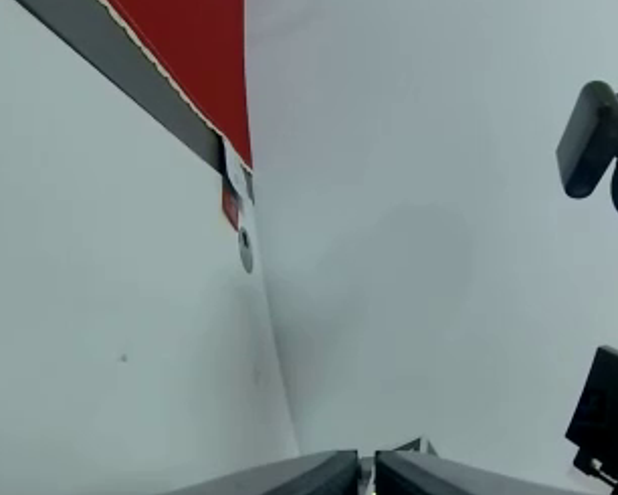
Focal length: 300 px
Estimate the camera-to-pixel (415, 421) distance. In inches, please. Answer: 21.9
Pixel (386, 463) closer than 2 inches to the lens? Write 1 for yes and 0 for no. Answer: 0
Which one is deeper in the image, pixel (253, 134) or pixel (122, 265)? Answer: pixel (253, 134)
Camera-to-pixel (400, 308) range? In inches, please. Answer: 22.6
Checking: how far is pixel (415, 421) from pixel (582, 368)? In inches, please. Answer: 19.3
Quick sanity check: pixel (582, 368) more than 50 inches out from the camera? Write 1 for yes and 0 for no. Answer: 0
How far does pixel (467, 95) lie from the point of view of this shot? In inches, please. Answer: 24.0
